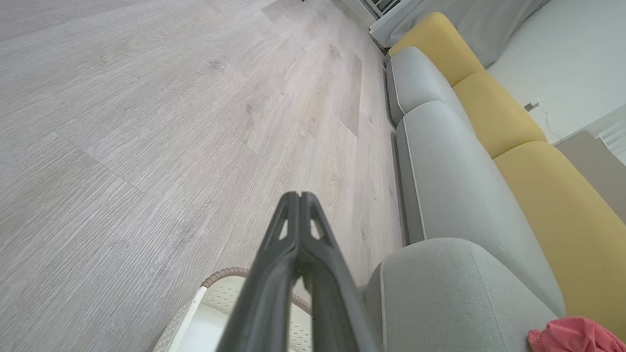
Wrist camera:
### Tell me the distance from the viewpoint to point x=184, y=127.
Approximately 0.699 meters.

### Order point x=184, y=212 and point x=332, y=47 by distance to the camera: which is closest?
Point x=184, y=212.

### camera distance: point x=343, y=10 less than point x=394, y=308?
No.

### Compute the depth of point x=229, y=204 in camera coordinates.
Approximately 0.678 meters.

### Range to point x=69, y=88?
Approximately 0.542 meters.

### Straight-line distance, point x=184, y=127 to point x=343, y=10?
Approximately 2.787 meters.

